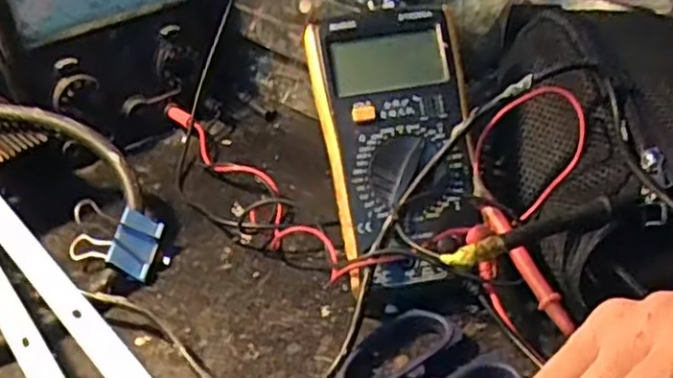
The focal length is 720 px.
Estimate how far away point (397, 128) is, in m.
0.382
